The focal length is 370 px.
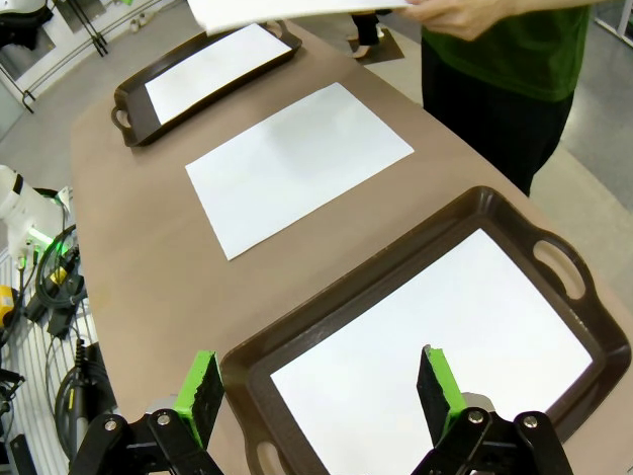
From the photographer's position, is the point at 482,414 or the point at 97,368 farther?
the point at 97,368

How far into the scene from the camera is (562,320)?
32.9 cm

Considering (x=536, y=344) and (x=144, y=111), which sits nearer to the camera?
(x=536, y=344)

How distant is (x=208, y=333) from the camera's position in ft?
1.39

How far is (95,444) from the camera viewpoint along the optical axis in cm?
7.4

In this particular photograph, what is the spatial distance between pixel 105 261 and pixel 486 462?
1.926ft

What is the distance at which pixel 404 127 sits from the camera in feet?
1.69

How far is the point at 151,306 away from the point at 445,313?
1.237 feet

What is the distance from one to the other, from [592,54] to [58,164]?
402.0cm

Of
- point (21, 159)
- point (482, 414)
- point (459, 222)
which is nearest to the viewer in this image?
point (482, 414)

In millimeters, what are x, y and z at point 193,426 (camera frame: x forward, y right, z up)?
(99, -38, -59)

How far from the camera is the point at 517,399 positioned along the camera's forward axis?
304 mm

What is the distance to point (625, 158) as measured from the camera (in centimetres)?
130.6

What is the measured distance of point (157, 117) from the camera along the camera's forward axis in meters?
0.66

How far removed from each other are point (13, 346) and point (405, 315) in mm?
924

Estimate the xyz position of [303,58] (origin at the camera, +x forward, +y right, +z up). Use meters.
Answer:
(0.659, -0.025, 0.351)

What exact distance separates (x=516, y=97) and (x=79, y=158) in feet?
2.95

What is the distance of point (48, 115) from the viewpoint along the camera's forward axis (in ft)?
9.72

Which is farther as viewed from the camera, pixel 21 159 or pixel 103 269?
pixel 21 159

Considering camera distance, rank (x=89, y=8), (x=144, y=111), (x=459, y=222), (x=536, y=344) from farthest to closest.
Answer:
(x=89, y=8) → (x=144, y=111) → (x=459, y=222) → (x=536, y=344)

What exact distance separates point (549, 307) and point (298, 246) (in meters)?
0.31

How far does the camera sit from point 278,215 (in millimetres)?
484

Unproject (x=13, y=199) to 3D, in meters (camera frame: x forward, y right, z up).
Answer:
(0.625, -0.691, 0.093)
